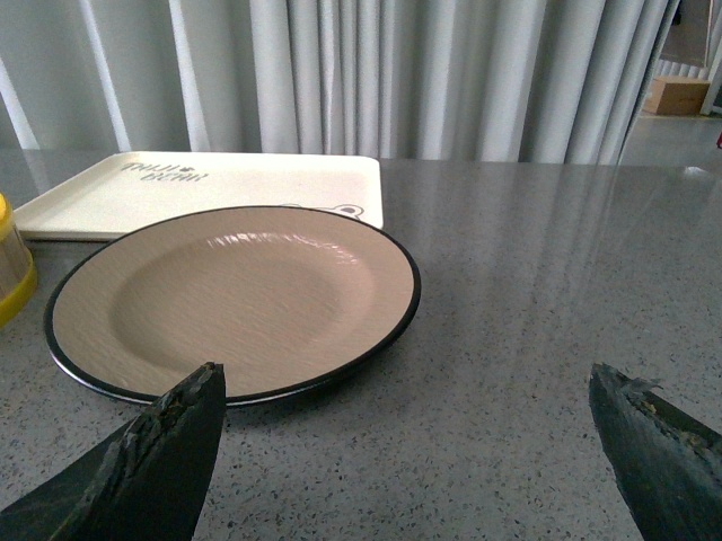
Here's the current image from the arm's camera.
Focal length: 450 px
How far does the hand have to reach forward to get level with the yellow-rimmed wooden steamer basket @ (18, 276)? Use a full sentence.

Along the gripper's pointing direction, the yellow-rimmed wooden steamer basket @ (18, 276) lies ahead of the fingertips by 0.213 meters.

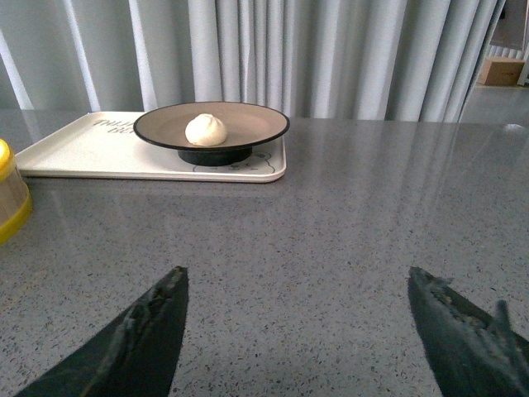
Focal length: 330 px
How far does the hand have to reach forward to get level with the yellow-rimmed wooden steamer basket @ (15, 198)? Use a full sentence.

Along the gripper's pointing direction, the yellow-rimmed wooden steamer basket @ (15, 198) lies ahead of the fingertips by 0.209 meters.

